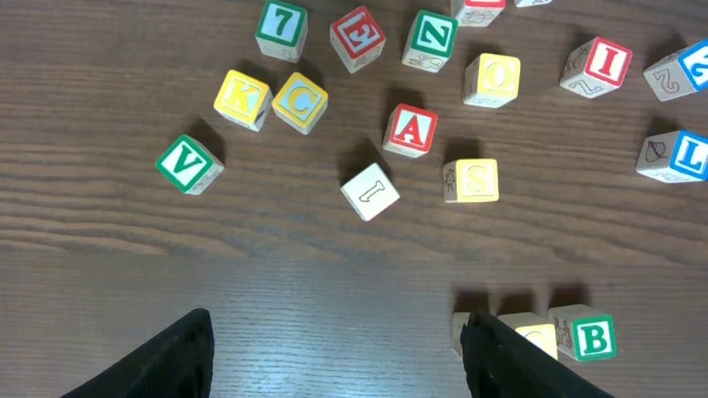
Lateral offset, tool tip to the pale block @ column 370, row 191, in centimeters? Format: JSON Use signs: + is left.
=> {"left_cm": -2.5}
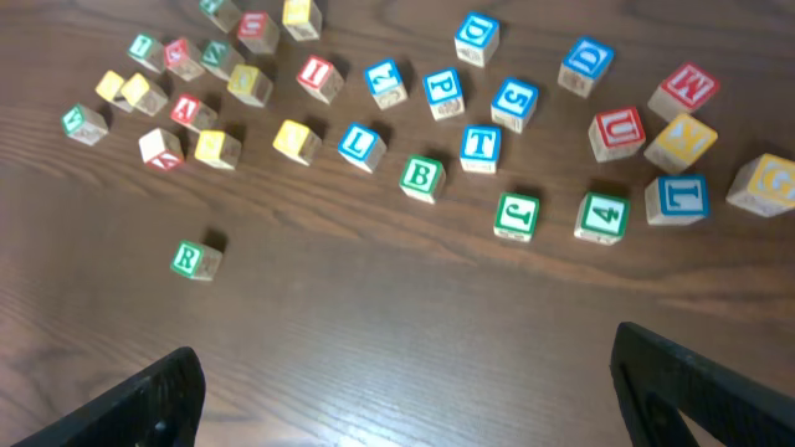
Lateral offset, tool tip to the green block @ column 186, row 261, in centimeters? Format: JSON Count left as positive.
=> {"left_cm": 20.1}
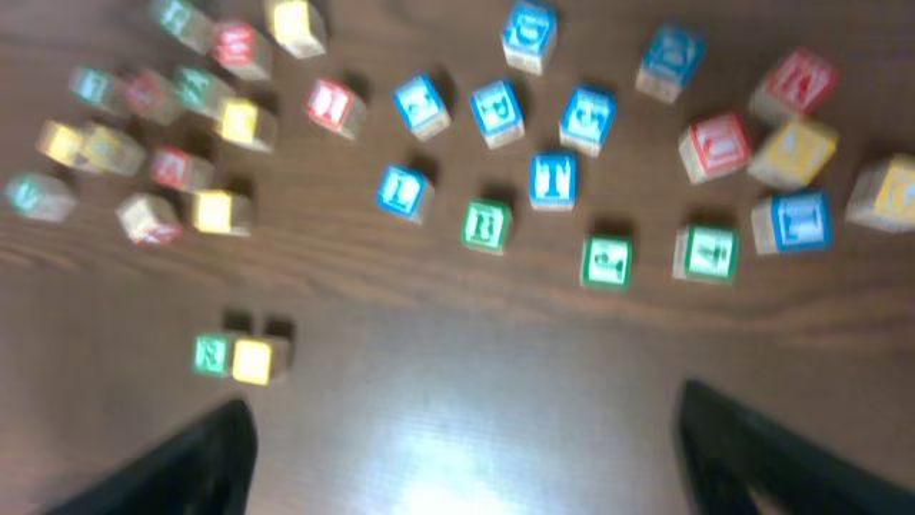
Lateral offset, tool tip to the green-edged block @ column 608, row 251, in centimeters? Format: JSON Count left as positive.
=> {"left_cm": -10.2}
